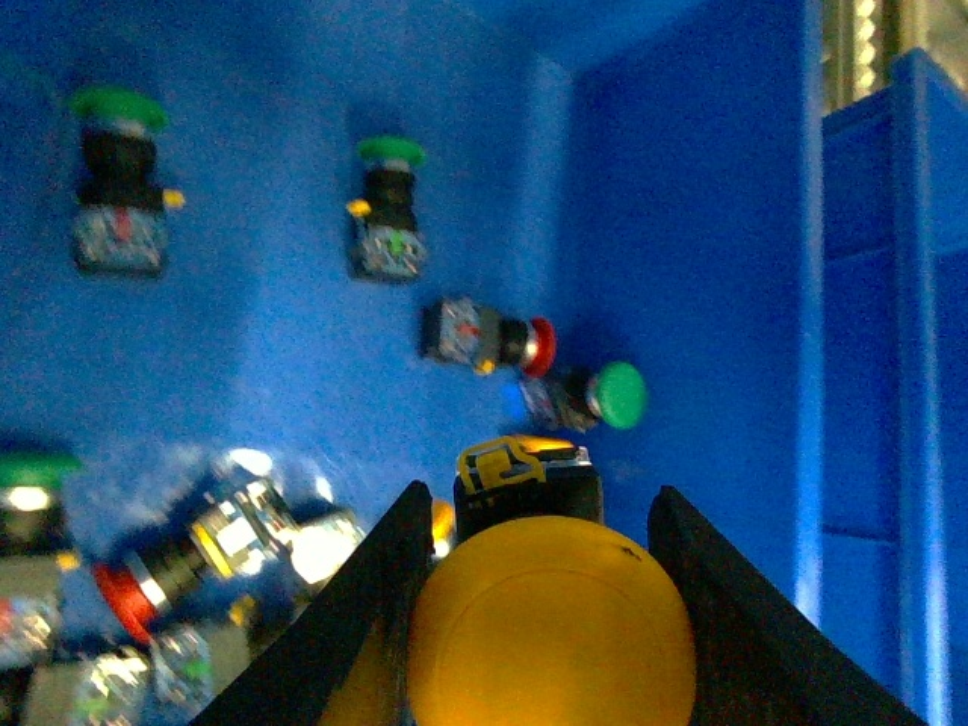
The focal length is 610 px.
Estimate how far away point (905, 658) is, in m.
0.34
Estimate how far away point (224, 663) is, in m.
0.24
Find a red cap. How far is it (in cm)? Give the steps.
Pixel: (123, 593)
Opposite edges: (105, 566), (148, 630)
Span in the image = √((148 − 105)² + (630 − 566)²) = 77 px
Physical span ≈ 3.1 cm
Depth = focal length × physical span / span in the image = 610 × 3.1 / 77 = 24.6 cm
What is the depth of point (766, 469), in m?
0.29
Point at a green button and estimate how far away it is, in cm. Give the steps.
Pixel: (620, 392)
Opposite edges: (611, 363), (632, 428)
Span in the image = √((632 − 611)² + (428 − 363)²) = 68 px
Physical span ≈ 4.0 cm
Depth = focal length × physical span / span in the image = 610 × 4.0 / 68 = 35.9 cm
